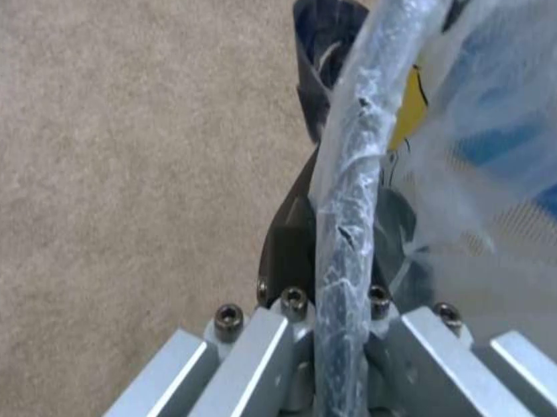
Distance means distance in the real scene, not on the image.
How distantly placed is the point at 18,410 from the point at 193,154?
0.987ft

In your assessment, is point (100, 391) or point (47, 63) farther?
point (47, 63)

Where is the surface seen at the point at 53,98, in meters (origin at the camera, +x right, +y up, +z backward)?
(-0.315, 0.116, -0.458)

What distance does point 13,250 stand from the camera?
38.8 centimetres

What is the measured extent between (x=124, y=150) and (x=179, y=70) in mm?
131

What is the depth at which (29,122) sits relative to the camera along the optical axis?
17.34 inches

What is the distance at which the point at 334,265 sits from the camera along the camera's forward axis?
9.4 cm

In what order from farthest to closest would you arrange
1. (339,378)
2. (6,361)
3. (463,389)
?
(6,361) > (339,378) > (463,389)

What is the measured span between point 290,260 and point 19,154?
46.4 cm

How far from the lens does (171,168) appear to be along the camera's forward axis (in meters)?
0.457

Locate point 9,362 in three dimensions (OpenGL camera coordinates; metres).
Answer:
(-0.297, -0.128, -0.353)

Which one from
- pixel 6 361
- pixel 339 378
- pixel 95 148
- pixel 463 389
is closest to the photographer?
pixel 463 389

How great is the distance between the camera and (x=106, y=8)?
522mm

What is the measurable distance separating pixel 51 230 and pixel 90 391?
157 mm

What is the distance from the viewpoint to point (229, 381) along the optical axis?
0.073 metres

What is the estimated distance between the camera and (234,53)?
0.538 metres

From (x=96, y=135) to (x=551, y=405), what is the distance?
50.7 cm

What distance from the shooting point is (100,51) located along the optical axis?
496 millimetres

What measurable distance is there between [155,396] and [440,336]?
6.9cm

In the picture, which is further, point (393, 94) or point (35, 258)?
point (35, 258)

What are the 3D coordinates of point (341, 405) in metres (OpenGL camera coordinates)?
(0.018, -0.043, -0.092)

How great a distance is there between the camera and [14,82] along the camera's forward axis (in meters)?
0.457

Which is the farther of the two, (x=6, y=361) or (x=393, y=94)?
(x=6, y=361)
